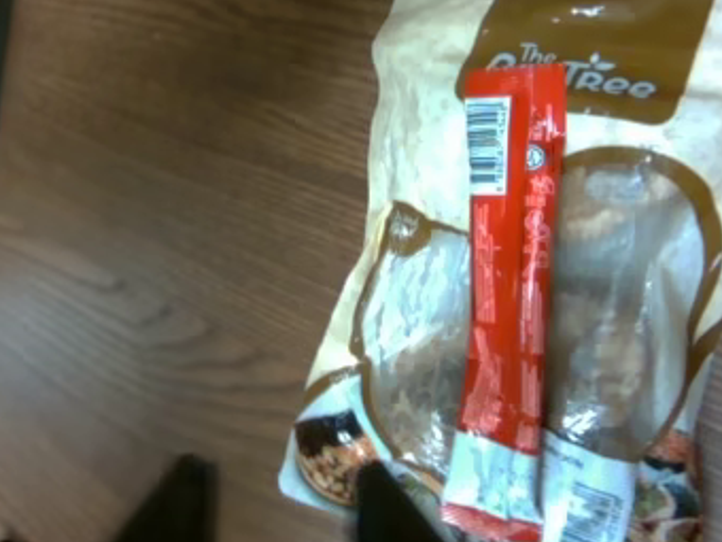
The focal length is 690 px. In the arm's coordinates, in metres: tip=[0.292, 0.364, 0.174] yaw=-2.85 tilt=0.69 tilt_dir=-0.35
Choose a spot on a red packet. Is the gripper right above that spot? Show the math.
Red packet: at (514, 96)
Where the gripper would land: (547, 337)
Offset right in the picture: about -0.011 m
Offset up in the picture: about 0.077 m
Picture right, in the arm's axes = (cos(yaw), sin(yaw)) = (cos(-2.85), sin(-2.85)) = (-0.958, -0.287)
Picture up, in the arm's axes = (-sin(yaw), cos(yaw)) = (0.287, -0.958)
Move = offset right * picture right + offset up * picture up = -0.011 * (-0.958, -0.287) + 0.077 * (0.287, -0.958) = (0.033, -0.071) m
New position = tip + move = (0.292, 0.364) + (0.033, -0.071) = (0.325, 0.293) m
Distance to move = sqrt(0.033^2 + (-0.071)^2) = 0.078 m
Lined up (within 0.02 m)? 0.078 >= 0.02, so no
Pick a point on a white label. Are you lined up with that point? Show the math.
White label: at (585, 479)
Where the gripper would land: (547, 337)
Offset right in the picture: about 0.012 m
Offset up in the picture: about -0.044 m
Picture right, in the arm's axes = (cos(yaw), sin(yaw)) = (cos(-2.85), sin(-2.85)) = (-0.958, -0.287)
Picture up, in the arm's axes = (-sin(yaw), cos(yaw)) = (0.287, -0.958)
Move = offset right * picture right + offset up * picture up = 0.012 * (-0.958, -0.287) + (-0.044) * (0.287, -0.958) = (-0.024, 0.039) m
New position = tip + move = (0.292, 0.364) + (-0.024, 0.039) = (0.268, 0.403) m
Distance to move = sqrt((-0.024)^2 + 0.039^2) = 0.046 m
Lined up (within 0.02 m)? 0.046 >= 0.02, so no
